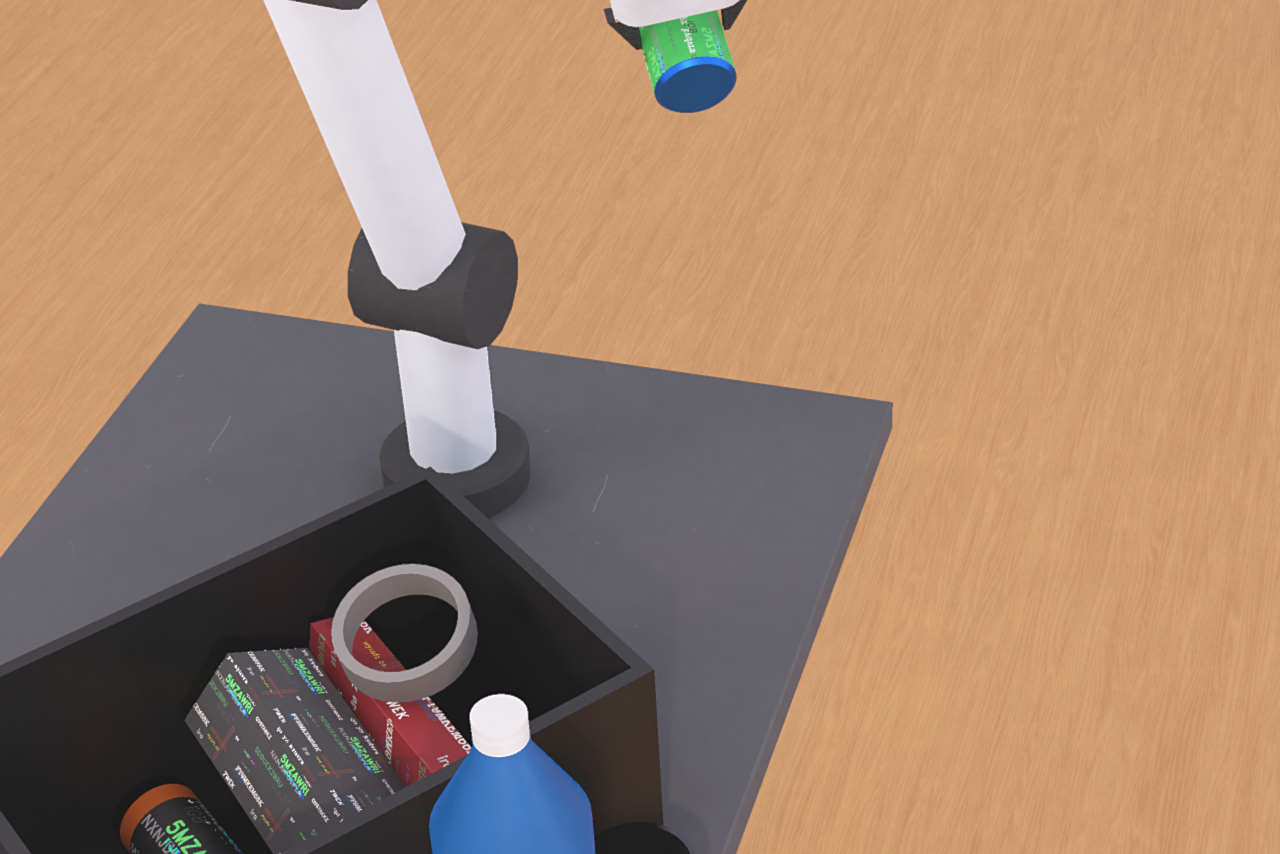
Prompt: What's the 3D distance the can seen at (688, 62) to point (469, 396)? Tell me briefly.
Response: Somewhere around 1.4 ft.

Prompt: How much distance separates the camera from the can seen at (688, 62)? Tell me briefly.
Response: Close to 6.9 ft.

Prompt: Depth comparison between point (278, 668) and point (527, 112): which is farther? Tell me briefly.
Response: Farther: point (527, 112)

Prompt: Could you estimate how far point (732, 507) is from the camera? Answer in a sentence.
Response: Point (732, 507) sits about 6.2 ft away.

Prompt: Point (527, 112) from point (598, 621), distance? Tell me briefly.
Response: About 8.9 ft, straight-line.

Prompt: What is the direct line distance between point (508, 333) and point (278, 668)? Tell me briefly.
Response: Looks like 6.8 ft.

